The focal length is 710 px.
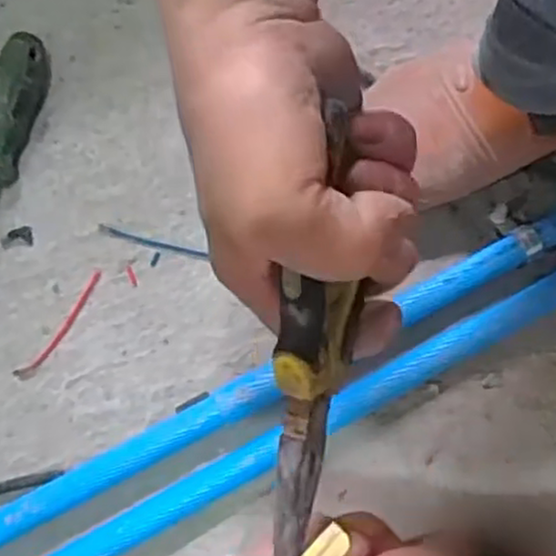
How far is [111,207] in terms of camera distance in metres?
0.494

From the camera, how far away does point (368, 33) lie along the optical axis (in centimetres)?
52.9

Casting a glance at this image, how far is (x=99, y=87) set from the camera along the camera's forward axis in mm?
517

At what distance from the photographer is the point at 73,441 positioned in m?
0.452

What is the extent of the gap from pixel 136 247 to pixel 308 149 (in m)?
0.302

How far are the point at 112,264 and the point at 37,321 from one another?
2.41 inches

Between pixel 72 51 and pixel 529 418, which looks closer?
pixel 529 418

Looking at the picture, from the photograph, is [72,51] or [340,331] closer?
[340,331]

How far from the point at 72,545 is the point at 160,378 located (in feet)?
0.365

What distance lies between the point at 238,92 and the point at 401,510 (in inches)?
12.77

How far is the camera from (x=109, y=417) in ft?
1.495

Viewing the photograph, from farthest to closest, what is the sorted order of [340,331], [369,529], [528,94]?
[528,94], [369,529], [340,331]

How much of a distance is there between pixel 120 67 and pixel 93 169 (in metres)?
0.084

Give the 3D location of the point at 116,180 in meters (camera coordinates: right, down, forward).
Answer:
(-0.114, -0.068, 0.499)

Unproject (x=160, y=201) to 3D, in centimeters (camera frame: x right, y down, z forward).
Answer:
(-8.2, -5.3, 49.7)

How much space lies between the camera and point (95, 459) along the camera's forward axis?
1.437 feet

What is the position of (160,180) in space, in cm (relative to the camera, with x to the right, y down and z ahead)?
(-8.3, -6.9, 50.1)

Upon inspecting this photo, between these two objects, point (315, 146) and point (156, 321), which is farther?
point (156, 321)

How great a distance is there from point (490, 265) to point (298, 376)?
275mm

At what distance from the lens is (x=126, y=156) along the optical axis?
0.503 metres

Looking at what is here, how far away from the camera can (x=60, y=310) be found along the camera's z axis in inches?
18.60

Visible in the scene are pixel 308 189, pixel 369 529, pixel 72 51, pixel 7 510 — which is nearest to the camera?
pixel 308 189

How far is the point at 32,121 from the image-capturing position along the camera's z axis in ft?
1.631
